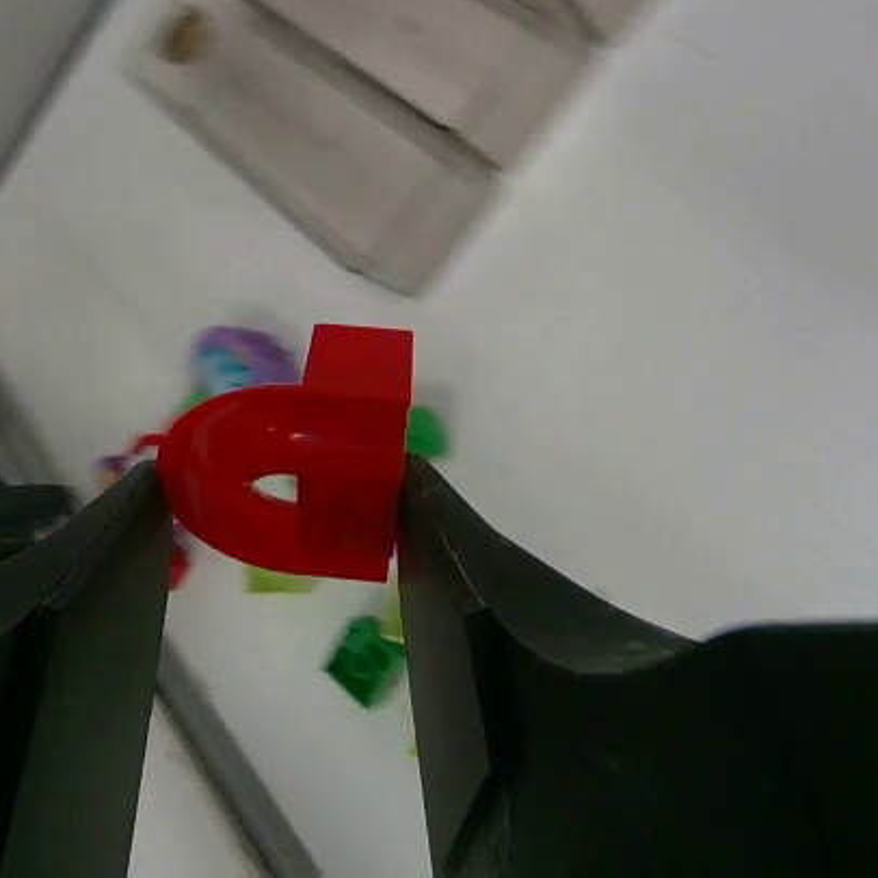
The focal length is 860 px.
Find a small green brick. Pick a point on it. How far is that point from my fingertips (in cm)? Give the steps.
Where the fingertips would meet: at (285, 476), depth ≈ 14.9 cm
Small green brick: at (366, 662), depth ≈ 41.1 cm
Ahead = object depth - fingertip depth = 41.1 - 14.9 = 26.2 cm
Right of the fingertips ≈ 3.0 cm
Down from the fingertips ≈ 12.4 cm
Straight-line distance = √(ahead² + right² + down²) = √(26.2² + 3.0² + 12.4²) = 29.1 cm
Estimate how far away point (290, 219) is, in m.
0.51
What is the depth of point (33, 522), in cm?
22.4
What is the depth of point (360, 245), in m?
0.47
